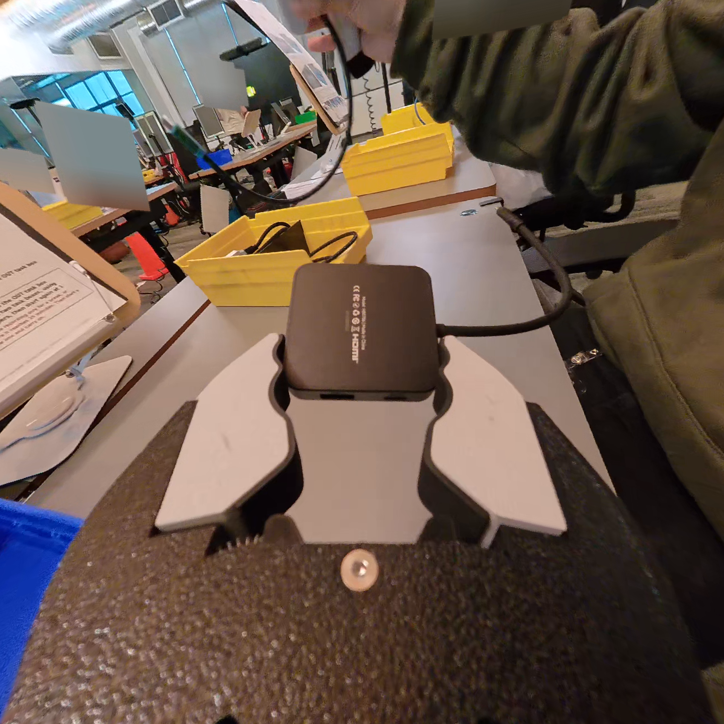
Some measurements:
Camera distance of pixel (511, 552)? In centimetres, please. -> 5.6 centimetres
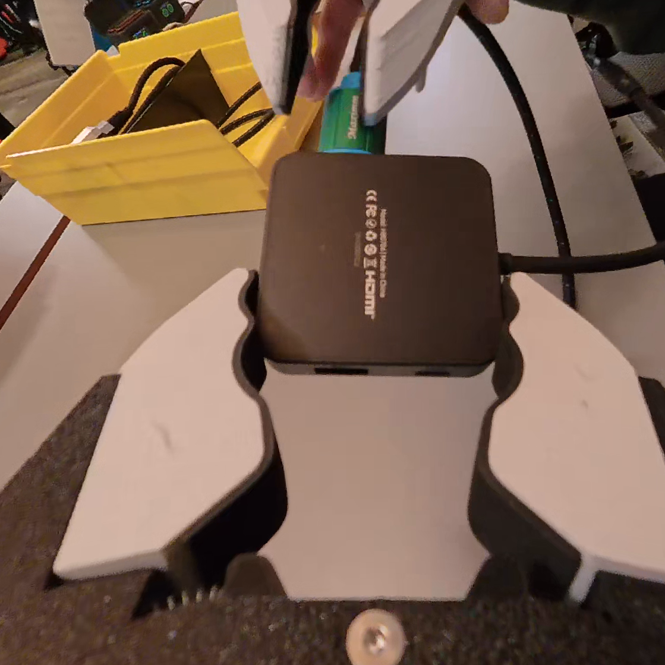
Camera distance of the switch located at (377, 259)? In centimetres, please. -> 12.0 centimetres
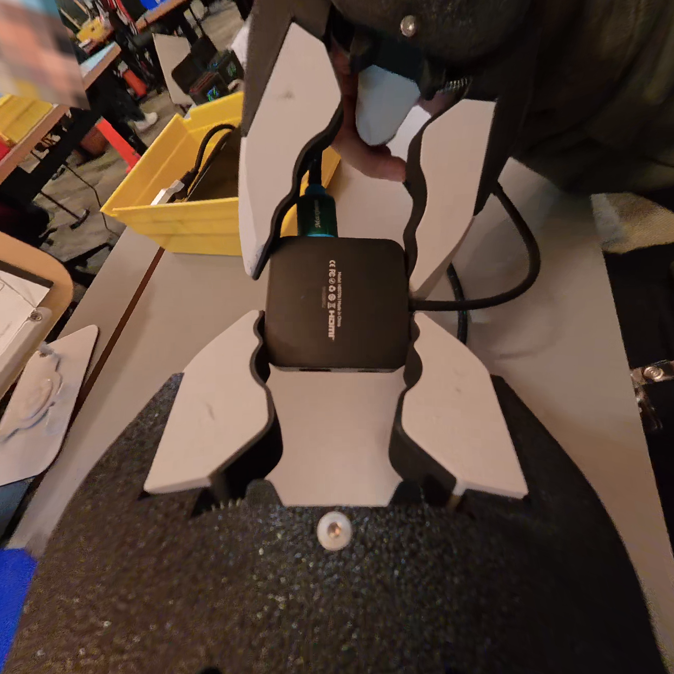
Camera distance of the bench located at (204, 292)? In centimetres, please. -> 40.1 centimetres
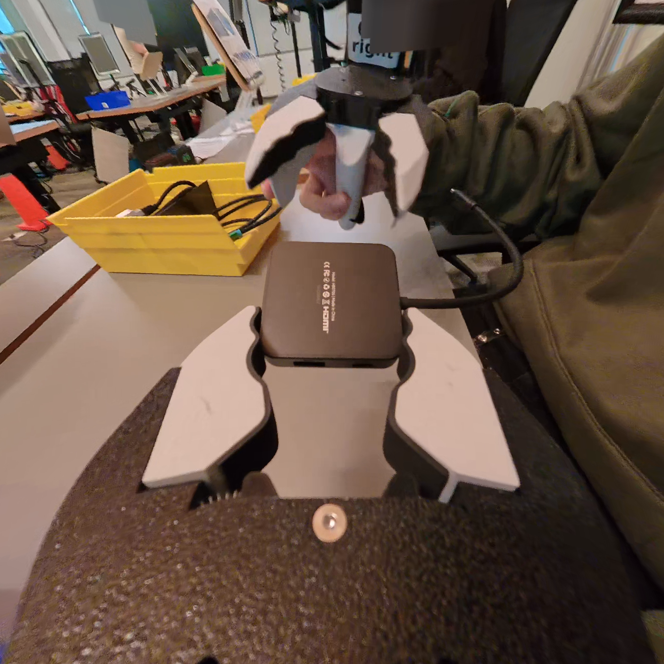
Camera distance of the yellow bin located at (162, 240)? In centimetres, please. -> 39.9 centimetres
